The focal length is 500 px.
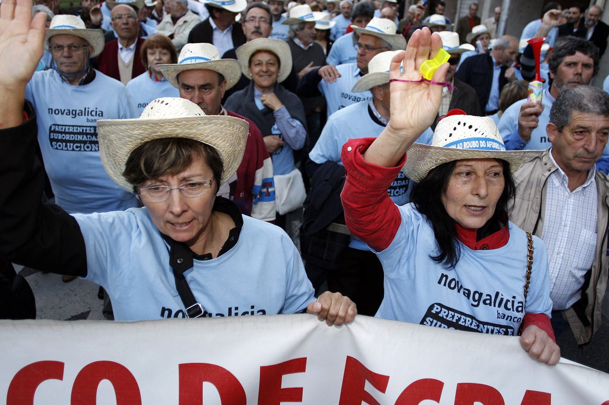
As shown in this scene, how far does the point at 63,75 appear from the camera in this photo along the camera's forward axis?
3.73 meters

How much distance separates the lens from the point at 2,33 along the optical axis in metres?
1.36

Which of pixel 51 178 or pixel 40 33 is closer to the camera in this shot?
pixel 40 33

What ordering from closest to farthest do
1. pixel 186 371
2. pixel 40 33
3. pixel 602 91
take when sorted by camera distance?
1. pixel 40 33
2. pixel 186 371
3. pixel 602 91

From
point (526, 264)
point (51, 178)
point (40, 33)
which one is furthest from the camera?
point (51, 178)

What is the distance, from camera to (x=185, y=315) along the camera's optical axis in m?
1.74

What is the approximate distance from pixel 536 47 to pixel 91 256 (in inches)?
136

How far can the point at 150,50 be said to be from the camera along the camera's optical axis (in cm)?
461

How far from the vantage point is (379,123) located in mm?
3312

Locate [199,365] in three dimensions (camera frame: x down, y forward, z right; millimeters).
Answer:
(555, 1691, -357)

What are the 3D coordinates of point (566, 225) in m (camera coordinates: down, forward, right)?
(0.13, 2.84, 1.50)

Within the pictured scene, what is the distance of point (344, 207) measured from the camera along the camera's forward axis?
5.95 ft

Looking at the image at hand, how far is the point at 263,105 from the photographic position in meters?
4.12

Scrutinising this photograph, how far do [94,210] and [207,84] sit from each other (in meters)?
1.28

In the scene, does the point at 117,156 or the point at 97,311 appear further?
the point at 97,311

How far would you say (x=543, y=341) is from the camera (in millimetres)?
1788

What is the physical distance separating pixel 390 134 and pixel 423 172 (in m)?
0.65

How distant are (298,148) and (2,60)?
2899 millimetres

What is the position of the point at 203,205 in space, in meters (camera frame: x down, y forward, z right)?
(0.01, 1.76, -0.36)

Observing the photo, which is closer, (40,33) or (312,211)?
(40,33)

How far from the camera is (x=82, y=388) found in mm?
1615

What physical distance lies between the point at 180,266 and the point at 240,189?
1.63 m

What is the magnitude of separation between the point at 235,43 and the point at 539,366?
528 centimetres
